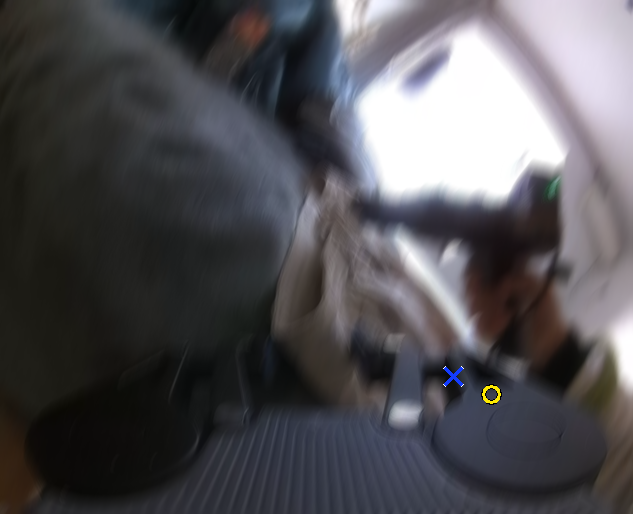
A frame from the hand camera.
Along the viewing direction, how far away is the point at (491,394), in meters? 0.06
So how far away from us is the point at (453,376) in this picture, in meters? 0.08
